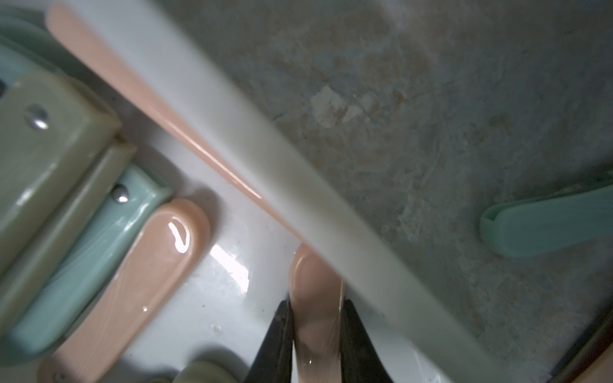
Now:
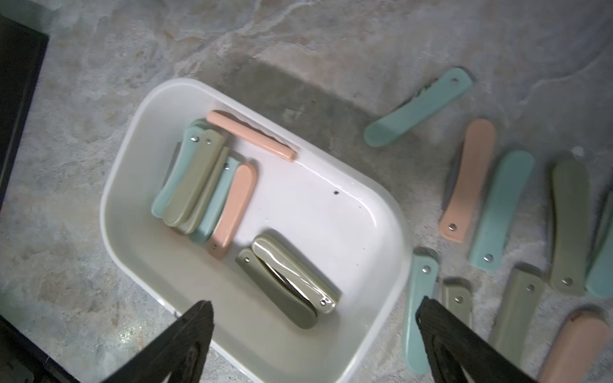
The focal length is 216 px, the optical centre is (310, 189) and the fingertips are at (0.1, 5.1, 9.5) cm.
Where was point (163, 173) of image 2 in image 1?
out of view
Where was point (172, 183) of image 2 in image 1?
out of view
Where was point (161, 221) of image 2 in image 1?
out of view
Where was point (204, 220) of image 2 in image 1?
[33, 316]
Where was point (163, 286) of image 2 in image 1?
out of view
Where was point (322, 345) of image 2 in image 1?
out of view
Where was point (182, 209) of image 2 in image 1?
out of view
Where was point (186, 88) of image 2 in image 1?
out of view
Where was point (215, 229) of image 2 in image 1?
[67, 340]
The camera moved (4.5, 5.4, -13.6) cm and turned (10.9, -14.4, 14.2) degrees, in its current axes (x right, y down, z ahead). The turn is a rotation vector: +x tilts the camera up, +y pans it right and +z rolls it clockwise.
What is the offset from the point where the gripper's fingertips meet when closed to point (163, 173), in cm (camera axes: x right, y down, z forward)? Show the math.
Match in image 1: out of view, so can't triangulate
Depth by eye ~ 22.5 cm
Right of the camera ~ -15.4 cm
Down from the camera ~ -1.5 cm
Offset = (right, down, depth) - fingertips = (-15.4, -1.5, 22.5) - (0.1, 5.1, 9.5) = (-15.5, -6.6, 13.0) cm
Between the fingers? no
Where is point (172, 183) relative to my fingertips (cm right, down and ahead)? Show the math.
Match in image 1: out of view, so can't triangulate
Depth by eye ~ 21.9 cm
Right of the camera = (x - centre x) * depth / focal length = (172 - 310) * 21.9 / 216 = -14.0 cm
Down from the camera = (y - centre y) * depth / focal length = (183 - 189) * 21.9 / 216 = -0.6 cm
Offset = (right, down, depth) - fingertips = (-14.0, -0.6, 21.9) - (0.1, 5.1, 9.5) = (-14.1, -5.7, 12.4) cm
Between the fingers? no
